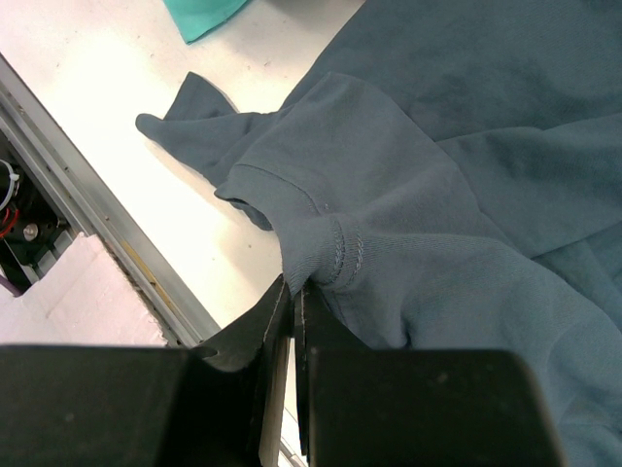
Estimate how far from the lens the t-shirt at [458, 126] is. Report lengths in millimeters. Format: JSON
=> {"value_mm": 273}
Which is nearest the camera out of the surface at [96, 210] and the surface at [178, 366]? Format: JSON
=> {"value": "surface at [178, 366]"}
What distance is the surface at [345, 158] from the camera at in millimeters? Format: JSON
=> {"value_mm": 247}
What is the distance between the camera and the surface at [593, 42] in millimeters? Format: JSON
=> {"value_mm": 250}
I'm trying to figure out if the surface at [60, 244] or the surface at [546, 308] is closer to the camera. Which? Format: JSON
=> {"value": "surface at [546, 308]"}
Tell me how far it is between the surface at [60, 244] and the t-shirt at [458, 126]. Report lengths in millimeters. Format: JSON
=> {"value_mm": 415}
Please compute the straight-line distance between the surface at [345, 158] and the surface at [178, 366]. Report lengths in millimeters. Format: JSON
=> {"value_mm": 226}
